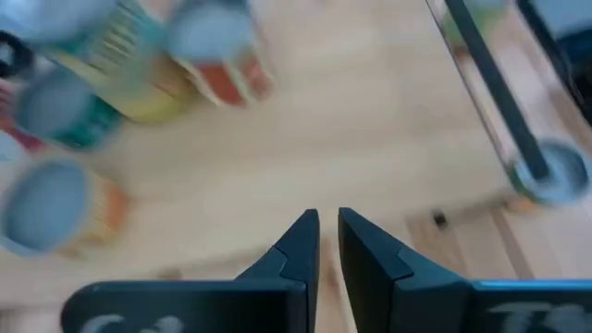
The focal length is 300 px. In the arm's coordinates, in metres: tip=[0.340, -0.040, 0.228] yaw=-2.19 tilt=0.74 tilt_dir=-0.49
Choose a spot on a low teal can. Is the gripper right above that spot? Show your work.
Low teal can: at (60, 112)
Where the gripper would land: (333, 252)
Gap right in the image ≈ -0.194 m
Gap up in the image ≈ 0.099 m
Image right, in the arm's axes = (cos(yaw), sin(yaw)) = (cos(-2.19), sin(-2.19)) = (-0.580, -0.814)
Image up, in the arm's axes = (-sin(yaw), cos(yaw)) = (0.814, -0.580)
Move = gap right × image right + gap up × image up = -0.194 × (-0.580, -0.814) + 0.099 × (0.814, -0.580) = (0.193, 0.100) m
Target = tip + move = (0.340, -0.040) + (0.193, 0.100) = (0.533, 0.060) m
Length of the move = √(0.193² + 0.100²) = 0.217 m
Lined up (within 0.02 m)? 0.217 ≥ 0.02, so no
